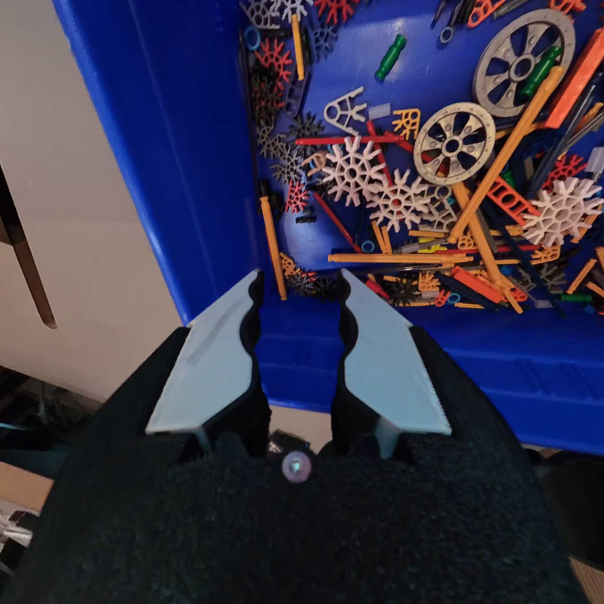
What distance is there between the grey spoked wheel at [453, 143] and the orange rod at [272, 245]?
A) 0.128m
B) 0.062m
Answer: A)
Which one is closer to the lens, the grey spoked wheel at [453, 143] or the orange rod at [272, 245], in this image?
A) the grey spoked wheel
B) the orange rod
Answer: A)
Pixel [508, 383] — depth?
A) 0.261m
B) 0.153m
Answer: B)
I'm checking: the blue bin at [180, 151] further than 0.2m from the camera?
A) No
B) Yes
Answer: A)
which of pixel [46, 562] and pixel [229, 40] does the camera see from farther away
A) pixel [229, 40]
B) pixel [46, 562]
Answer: A)
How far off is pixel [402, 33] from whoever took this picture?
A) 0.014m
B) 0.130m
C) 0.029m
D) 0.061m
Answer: B)
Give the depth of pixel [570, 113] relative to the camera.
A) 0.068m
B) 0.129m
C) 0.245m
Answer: B)
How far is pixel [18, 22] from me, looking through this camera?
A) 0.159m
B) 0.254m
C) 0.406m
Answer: A)
